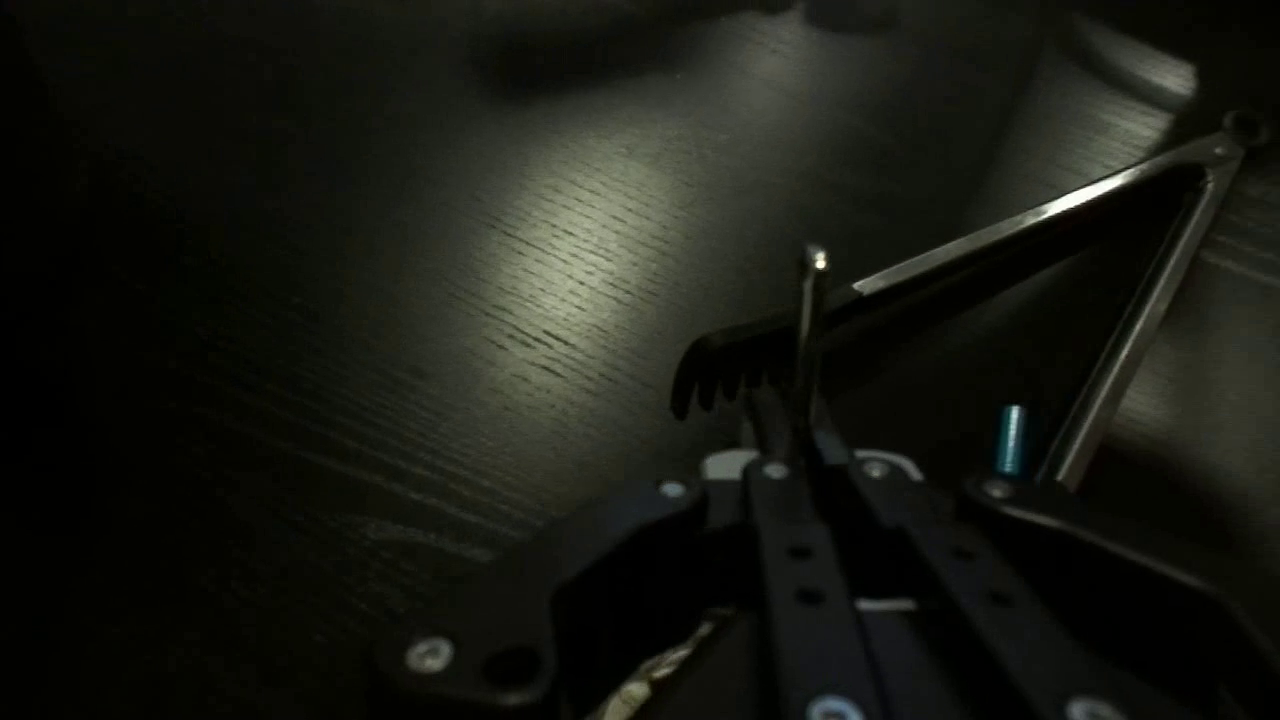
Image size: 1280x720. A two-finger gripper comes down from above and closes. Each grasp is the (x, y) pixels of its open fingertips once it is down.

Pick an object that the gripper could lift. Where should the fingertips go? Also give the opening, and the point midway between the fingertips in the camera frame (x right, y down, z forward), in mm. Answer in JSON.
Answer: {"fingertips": [[1019, 204], [1176, 368]], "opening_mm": 89, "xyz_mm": [181, -33, 296]}

